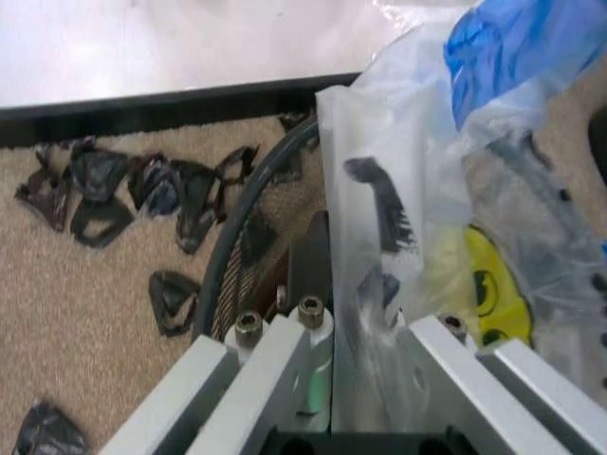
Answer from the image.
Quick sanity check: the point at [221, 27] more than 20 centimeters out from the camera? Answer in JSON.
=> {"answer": true}
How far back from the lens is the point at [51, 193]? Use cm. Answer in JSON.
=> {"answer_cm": 37.4}
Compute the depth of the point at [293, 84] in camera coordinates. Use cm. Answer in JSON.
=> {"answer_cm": 43.6}
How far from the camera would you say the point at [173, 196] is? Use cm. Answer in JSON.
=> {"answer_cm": 40.1}
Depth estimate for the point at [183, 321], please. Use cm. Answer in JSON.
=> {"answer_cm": 36.5}
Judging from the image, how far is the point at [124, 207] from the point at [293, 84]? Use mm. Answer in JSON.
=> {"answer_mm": 255}
